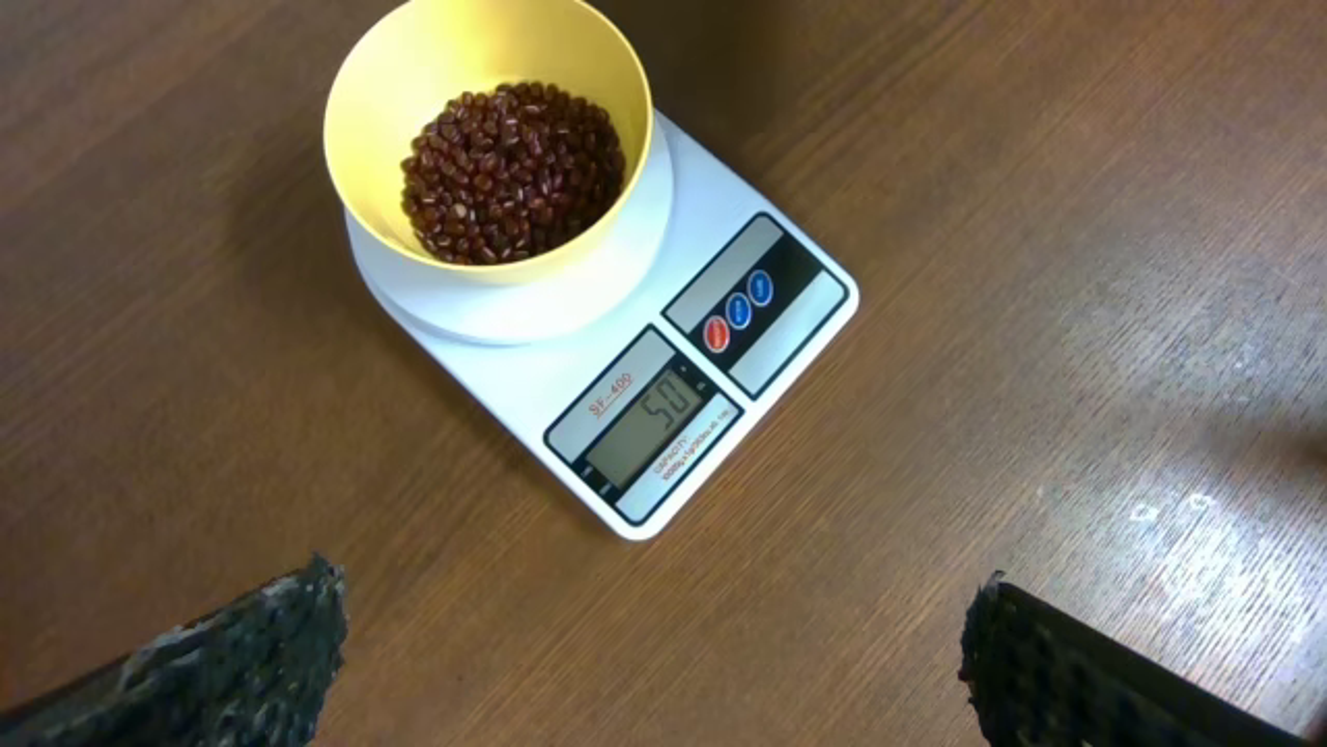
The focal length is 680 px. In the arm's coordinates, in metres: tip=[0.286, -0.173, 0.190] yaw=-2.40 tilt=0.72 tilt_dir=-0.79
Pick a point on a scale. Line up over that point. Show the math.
Scale: pixel (629, 360)
Spot straight below the gripper: (673, 575)
Offset right in the image ≈ -0.019 m
Offset up in the image ≈ 0.088 m
Image right, in the arm's axes = (cos(yaw), sin(yaw)) = (cos(-2.40), sin(-2.40)) = (-0.737, -0.675)
Image up, in the arm's axes = (-sin(yaw), cos(yaw)) = (0.675, -0.737)
Move = offset right × image right + offset up × image up = -0.019 × (-0.737, -0.675) + 0.088 × (0.675, -0.737) = (0.073, -0.052) m
Target = tip + move = (0.286, -0.173) + (0.073, -0.052) = (0.359, -0.225) m
Length of the move = √(0.073² + (-0.052)²) = 0.090 m
Lined up to begin with (within 0.02 m)? 0.090 ≥ 0.02, so no
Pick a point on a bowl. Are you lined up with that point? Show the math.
Bowl: pixel (448, 48)
Spot straight below the gripper: (673, 575)
Offset right in the image ≈ -0.093 m
Offset up in the image ≈ 0.207 m
Image right, in the arm's axes = (cos(yaw), sin(yaw)) = (cos(-2.40), sin(-2.40)) = (-0.737, -0.675)
Image up, in the arm's axes = (-sin(yaw), cos(yaw)) = (0.675, -0.737)
Move = offset right × image right + offset up × image up = -0.093 × (-0.737, -0.675) + 0.207 × (0.675, -0.737) = (0.208, -0.090) m
Target = tip + move = (0.286, -0.173) + (0.208, -0.090) = (0.494, -0.263) m
Length of the move = √(0.208² + (-0.090)²) = 0.227 m
Lined up (within 0.02 m)? 0.227 ≥ 0.02, so no
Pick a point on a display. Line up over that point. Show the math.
Display: pixel (666, 405)
Spot straight below the gripper: (673, 575)
Offset right in the image ≈ -0.004 m
Offset up in the image ≈ 0.070 m
Image right, in the arm's axes = (cos(yaw), sin(yaw)) = (cos(-2.40), sin(-2.40)) = (-0.737, -0.675)
Image up, in the arm's axes = (-sin(yaw), cos(yaw)) = (0.675, -0.737)
Move = offset right × image right + offset up × image up = -0.004 × (-0.737, -0.675) + 0.070 × (0.675, -0.737) = (0.050, -0.049) m
Target = tip + move = (0.286, -0.173) + (0.050, -0.049) = (0.336, -0.222) m
Length of the move = √(0.050² + (-0.049)²) = 0.070 m
Lined up to begin with (within 0.02 m)? 0.070 ≥ 0.02, so no
